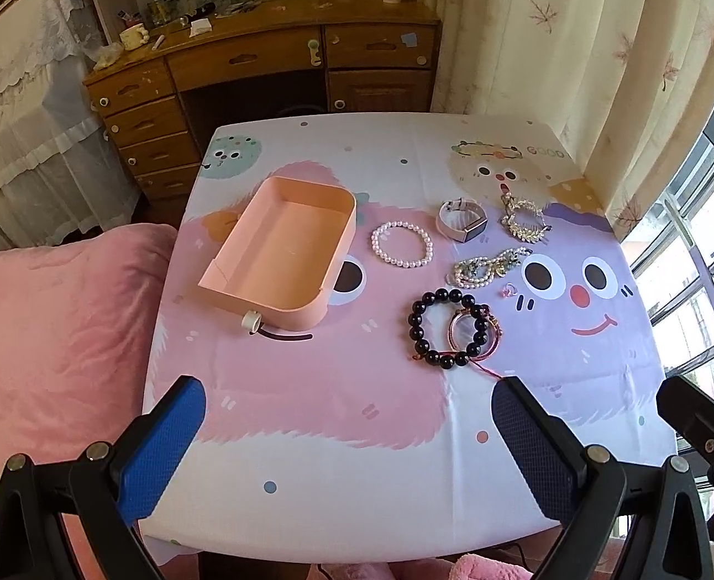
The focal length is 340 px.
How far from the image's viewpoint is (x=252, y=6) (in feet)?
2.837

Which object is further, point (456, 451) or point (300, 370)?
point (300, 370)

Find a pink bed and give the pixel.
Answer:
(26, 351)

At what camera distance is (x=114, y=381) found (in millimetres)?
475

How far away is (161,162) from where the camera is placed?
3.606ft

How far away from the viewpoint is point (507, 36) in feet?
1.483

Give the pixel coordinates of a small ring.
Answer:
(510,290)

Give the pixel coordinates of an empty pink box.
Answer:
(286, 252)

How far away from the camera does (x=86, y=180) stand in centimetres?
95.9

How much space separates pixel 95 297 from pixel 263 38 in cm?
82.3

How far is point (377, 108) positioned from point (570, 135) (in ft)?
2.289

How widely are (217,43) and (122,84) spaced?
36.7 centimetres

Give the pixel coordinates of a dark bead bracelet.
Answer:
(449, 329)

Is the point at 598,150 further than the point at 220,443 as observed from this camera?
Yes

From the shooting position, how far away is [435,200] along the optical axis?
1.485 feet

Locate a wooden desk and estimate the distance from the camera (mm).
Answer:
(264, 64), 840 mm

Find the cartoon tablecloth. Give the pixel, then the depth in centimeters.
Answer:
(347, 434), 31.0 centimeters

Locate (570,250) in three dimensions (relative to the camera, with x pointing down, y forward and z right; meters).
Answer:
(-0.054, 0.413, 0.304)

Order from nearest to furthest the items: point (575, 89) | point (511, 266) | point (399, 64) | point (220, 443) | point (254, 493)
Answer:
point (254, 493)
point (220, 443)
point (511, 266)
point (575, 89)
point (399, 64)

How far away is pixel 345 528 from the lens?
0.867ft

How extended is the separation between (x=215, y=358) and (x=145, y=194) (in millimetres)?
1258

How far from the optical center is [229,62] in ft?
2.660

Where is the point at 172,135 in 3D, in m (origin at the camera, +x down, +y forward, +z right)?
(-0.558, 1.007, -0.665)
